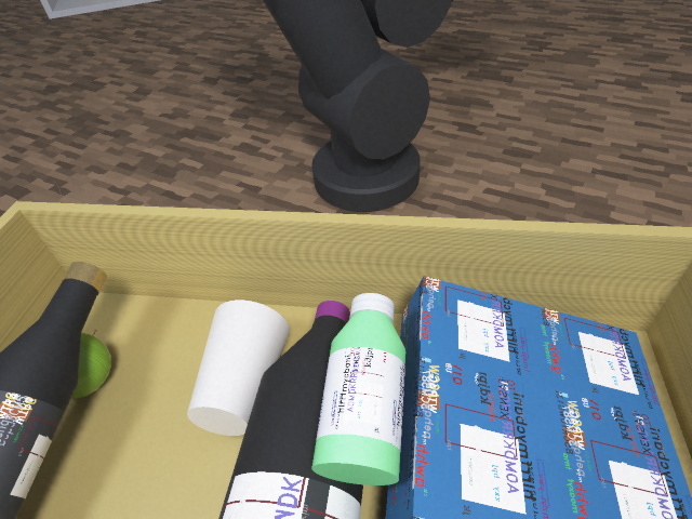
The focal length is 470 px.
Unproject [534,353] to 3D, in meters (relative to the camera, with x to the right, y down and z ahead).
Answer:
(0.134, 0.066, 0.332)

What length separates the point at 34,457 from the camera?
319mm

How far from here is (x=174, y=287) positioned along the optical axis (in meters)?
0.49

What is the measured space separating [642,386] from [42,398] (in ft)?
1.40

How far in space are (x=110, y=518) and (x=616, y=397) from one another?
0.38 m

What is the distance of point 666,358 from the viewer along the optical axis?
39.1 centimetres

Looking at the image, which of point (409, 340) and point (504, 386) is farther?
point (409, 340)

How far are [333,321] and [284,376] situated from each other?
0.252 feet

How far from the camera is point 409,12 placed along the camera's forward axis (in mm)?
496

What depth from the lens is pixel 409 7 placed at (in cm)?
49.2

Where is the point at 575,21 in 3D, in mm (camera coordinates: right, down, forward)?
(465, -482, 946)

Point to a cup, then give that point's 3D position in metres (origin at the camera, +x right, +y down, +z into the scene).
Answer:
(236, 364), at (-0.085, 0.082, 0.364)

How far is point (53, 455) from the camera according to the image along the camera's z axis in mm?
388

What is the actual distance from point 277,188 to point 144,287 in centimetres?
21.9

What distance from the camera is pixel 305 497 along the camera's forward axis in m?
0.27

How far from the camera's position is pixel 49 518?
354 mm

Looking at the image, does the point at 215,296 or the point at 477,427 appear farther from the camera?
the point at 215,296

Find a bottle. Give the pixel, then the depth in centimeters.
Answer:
(291, 436), 29.3 centimeters

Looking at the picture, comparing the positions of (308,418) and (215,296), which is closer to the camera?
(308,418)
